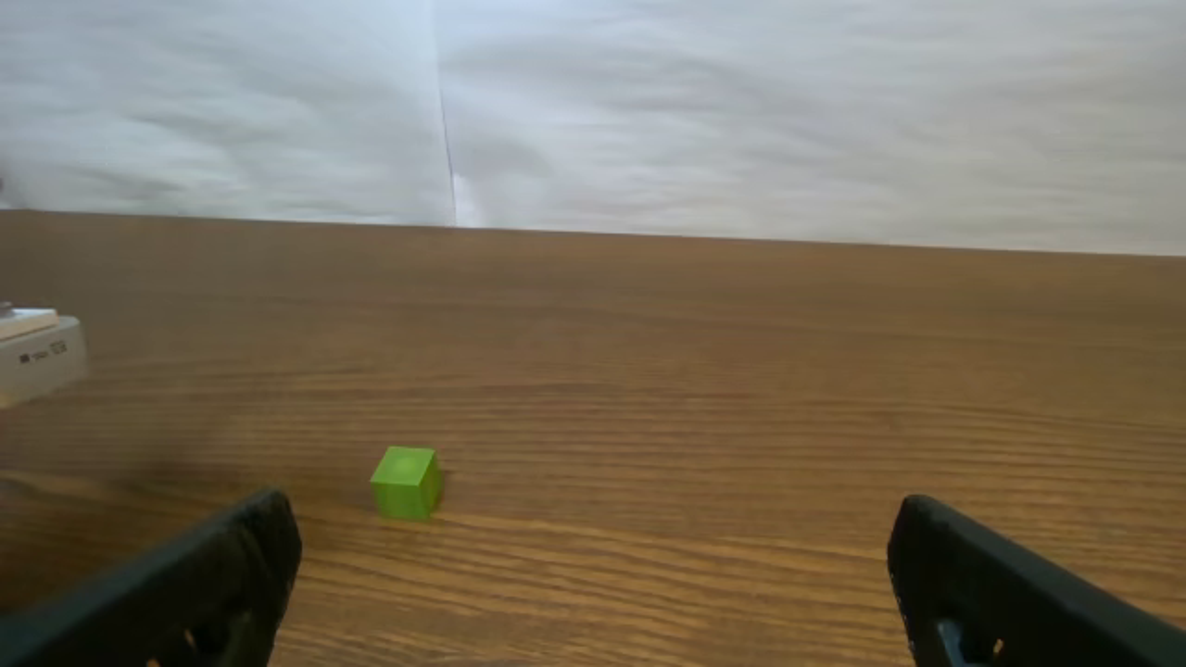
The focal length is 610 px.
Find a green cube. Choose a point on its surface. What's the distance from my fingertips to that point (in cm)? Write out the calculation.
Where the fingertips would meet: at (592, 526), depth ≈ 9.9 cm
Green cube: at (406, 484), depth ≈ 30.3 cm
Forward = object depth - fingertip depth = 30.3 - 9.9 = 20.4 cm
Right of the fingertips ≈ -9.2 cm
Down from the fingertips ≈ 4.2 cm
Distance = √(forward² + right² + down²) = √(20.4² + (-9.2)² + 4.2²) = 22.8 cm
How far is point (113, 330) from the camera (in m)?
0.489
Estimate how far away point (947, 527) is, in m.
0.085
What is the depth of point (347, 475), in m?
0.349
